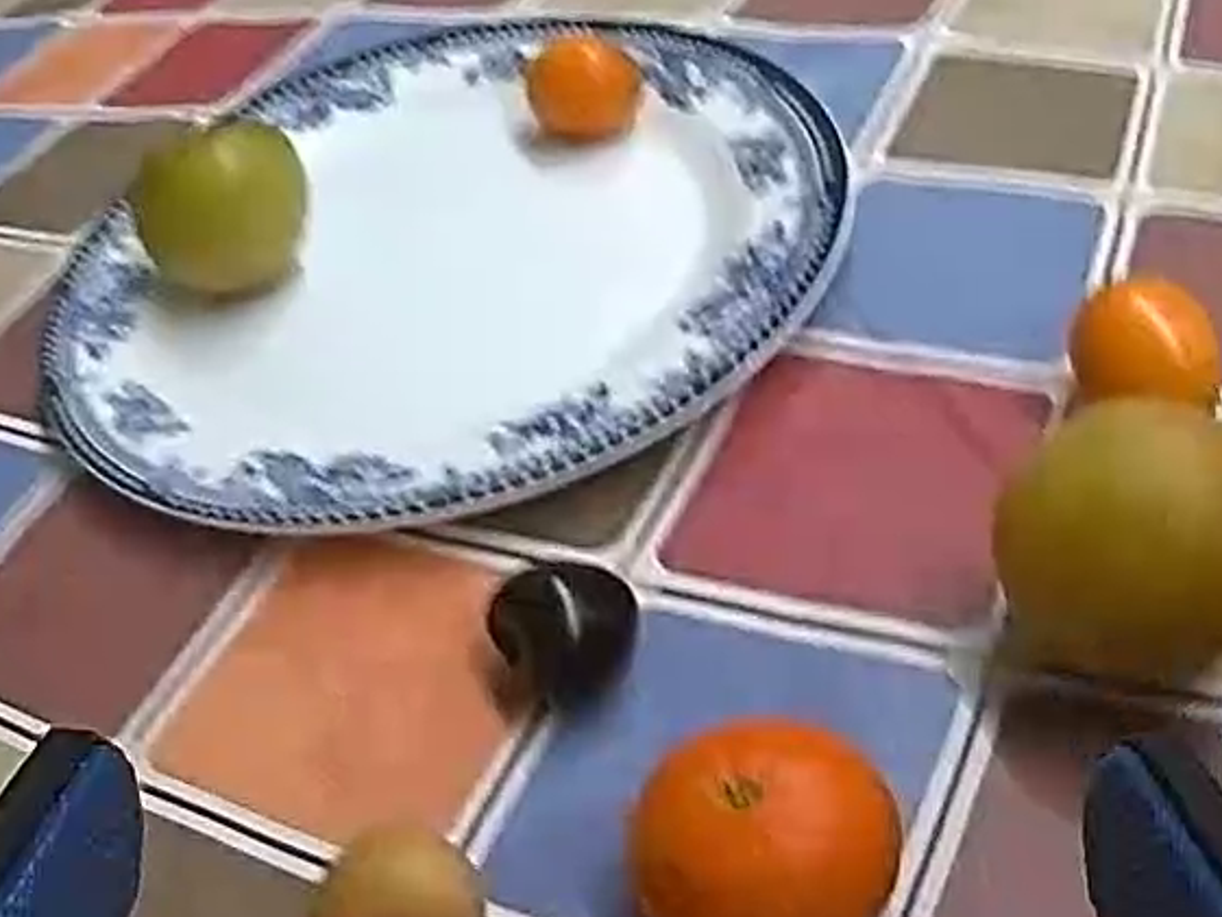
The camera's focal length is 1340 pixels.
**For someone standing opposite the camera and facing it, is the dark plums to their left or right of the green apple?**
left

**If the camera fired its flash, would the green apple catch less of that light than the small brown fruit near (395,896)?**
yes

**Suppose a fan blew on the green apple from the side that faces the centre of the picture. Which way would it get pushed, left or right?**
left

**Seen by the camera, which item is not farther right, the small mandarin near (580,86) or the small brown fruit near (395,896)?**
the small brown fruit

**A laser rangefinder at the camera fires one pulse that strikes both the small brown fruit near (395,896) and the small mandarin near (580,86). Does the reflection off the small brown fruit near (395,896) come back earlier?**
yes

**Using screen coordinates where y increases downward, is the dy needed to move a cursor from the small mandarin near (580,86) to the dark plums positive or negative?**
positive

